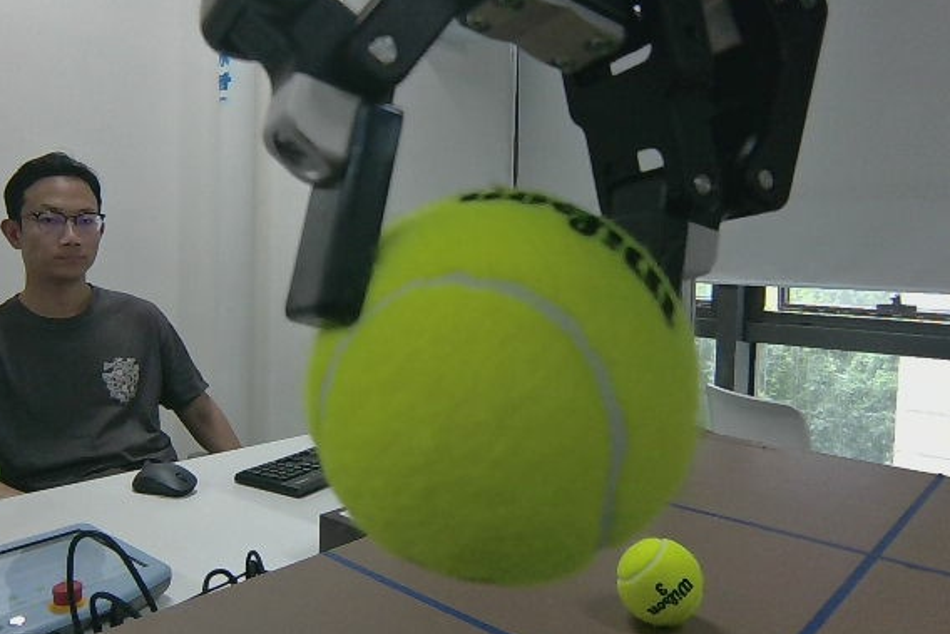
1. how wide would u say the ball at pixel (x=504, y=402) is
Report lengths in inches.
About 2.4 inches
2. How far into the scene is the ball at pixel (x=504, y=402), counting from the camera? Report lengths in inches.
About 4.5 inches
